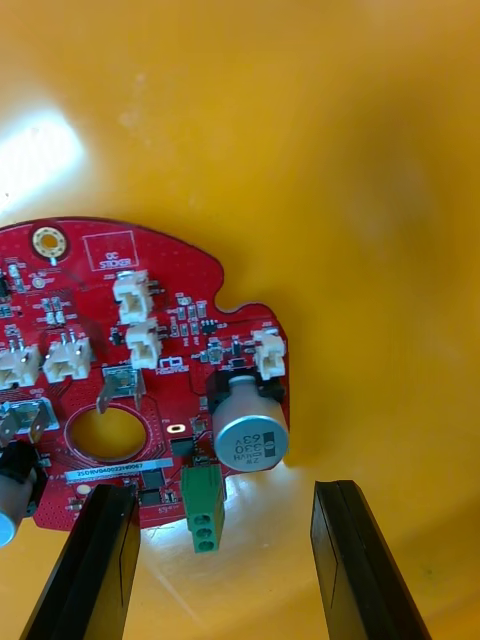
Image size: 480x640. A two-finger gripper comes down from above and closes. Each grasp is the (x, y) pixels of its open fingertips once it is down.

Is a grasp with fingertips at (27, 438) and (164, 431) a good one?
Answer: No

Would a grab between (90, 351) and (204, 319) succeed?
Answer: Yes

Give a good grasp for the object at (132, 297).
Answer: [[71, 325], [208, 310]]

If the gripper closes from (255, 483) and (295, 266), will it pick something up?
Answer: Yes

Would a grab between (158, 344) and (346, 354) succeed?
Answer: No

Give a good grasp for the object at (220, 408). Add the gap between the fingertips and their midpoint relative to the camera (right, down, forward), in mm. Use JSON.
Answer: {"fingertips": [[129, 418], [360, 379]], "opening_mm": 55, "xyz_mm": [4, 21, 93]}

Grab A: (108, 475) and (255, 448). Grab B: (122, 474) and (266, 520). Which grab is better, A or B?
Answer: B

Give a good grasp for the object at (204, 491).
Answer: [[144, 504], [260, 486]]

